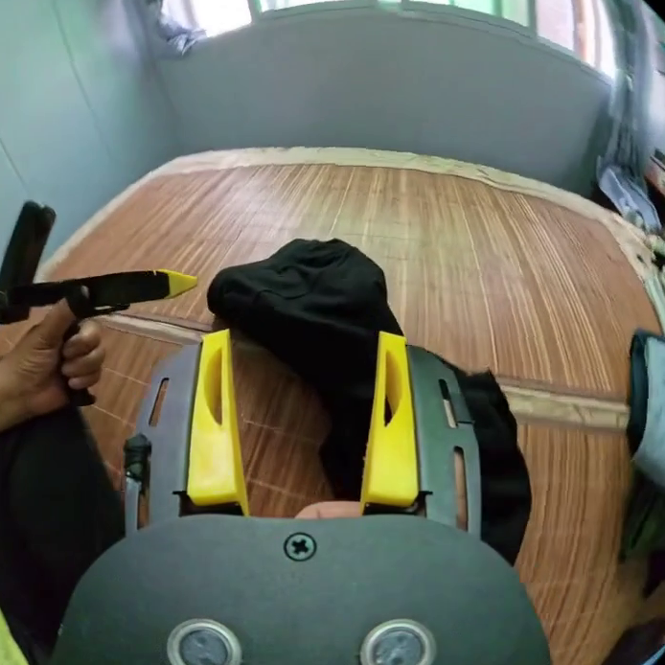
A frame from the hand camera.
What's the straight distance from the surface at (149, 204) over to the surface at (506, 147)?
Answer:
189.9 cm.
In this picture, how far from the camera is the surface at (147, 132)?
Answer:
134.6 cm.
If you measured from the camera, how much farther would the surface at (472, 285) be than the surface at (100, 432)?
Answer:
15.3 cm.
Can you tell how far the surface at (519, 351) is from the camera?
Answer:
38.2 cm.
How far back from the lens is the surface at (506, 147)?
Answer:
122.9 cm.
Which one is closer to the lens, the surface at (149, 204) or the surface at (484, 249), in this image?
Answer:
The surface at (484, 249).
